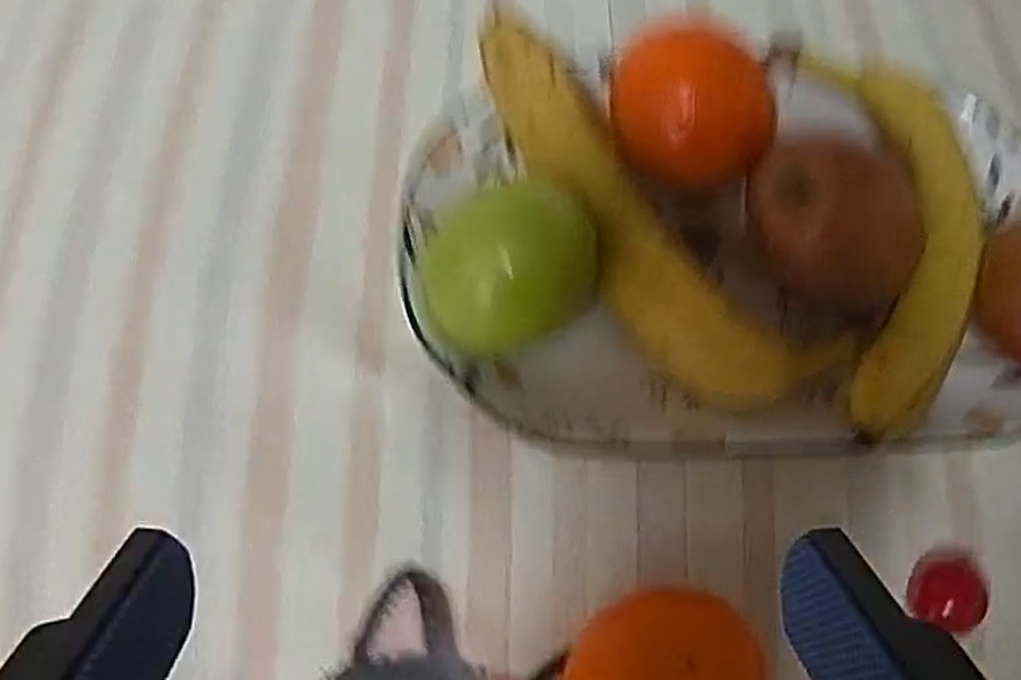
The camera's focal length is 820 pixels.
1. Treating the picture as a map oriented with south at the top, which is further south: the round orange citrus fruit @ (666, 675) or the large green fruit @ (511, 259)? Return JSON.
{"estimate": "the large green fruit"}
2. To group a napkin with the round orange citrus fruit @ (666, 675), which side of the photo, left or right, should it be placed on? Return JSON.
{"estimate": "right"}
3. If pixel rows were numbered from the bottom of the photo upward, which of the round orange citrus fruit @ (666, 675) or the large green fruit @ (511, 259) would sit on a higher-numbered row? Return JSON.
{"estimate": "the large green fruit"}
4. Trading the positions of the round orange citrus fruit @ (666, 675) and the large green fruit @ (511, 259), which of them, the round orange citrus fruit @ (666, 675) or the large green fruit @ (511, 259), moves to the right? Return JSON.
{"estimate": "the large green fruit"}
